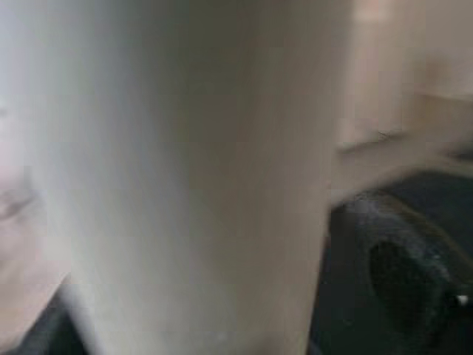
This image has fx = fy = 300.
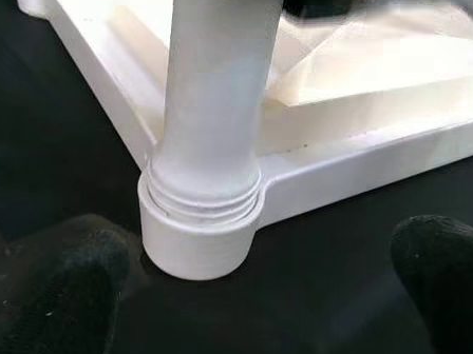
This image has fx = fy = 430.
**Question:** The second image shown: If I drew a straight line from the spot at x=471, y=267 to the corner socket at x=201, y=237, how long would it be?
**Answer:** approx 117 millimetres

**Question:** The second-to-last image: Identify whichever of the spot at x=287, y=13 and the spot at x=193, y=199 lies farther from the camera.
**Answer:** The spot at x=193, y=199 is more distant.

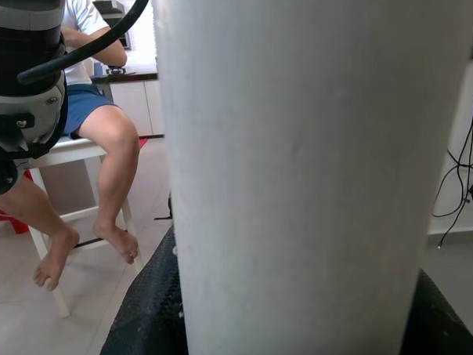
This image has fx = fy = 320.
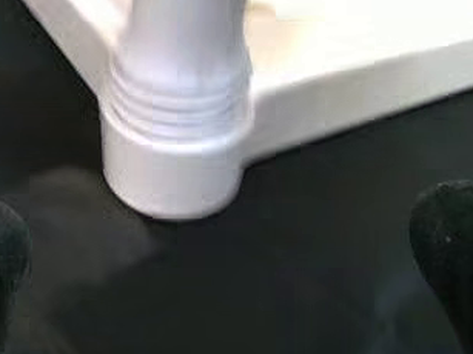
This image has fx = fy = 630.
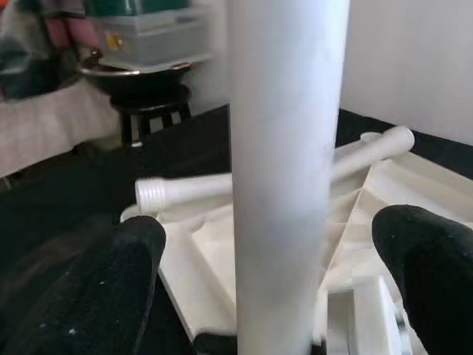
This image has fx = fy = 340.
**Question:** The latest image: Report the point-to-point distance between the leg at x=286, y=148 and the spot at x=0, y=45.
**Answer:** It's about 1044 millimetres.

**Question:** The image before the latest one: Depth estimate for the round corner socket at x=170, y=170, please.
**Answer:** Somewhere near 211 millimetres.

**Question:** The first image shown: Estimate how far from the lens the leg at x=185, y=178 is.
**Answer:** Around 54 millimetres.

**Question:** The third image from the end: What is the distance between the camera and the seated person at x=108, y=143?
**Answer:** It's about 906 millimetres away.

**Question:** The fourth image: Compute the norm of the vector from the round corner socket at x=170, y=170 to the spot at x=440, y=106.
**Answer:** Around 161 millimetres, point to point.

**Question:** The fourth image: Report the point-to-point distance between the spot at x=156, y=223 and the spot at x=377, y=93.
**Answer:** roughly 115 millimetres

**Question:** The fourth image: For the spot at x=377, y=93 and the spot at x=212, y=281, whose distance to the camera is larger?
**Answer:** Farther: the spot at x=377, y=93

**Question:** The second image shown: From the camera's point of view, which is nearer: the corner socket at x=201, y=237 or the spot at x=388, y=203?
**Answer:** The closer one is the corner socket at x=201, y=237.

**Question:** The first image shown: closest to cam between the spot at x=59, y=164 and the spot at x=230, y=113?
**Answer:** The spot at x=230, y=113.

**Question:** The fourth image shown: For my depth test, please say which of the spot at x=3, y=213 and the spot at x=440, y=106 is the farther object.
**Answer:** the spot at x=440, y=106

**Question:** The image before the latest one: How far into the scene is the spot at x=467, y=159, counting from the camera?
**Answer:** The spot at x=467, y=159 sits about 288 millimetres away.

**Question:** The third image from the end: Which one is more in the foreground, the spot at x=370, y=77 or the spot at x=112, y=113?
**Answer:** The nearer one is the spot at x=370, y=77.

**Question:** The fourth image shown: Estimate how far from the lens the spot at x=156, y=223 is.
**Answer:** Close to 226 millimetres.

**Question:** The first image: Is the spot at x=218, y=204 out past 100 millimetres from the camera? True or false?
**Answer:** false

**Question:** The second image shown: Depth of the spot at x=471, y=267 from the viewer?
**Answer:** Its depth is about 76 millimetres.

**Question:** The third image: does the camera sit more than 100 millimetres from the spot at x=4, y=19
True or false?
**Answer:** true

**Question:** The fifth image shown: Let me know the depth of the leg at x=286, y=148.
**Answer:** Around 111 millimetres.

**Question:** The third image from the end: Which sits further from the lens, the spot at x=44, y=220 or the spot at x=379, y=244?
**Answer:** Farther: the spot at x=44, y=220

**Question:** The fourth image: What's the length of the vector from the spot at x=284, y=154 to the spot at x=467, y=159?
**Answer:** Close to 86 millimetres.

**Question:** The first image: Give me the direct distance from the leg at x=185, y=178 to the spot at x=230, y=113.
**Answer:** I'd say 15 millimetres.

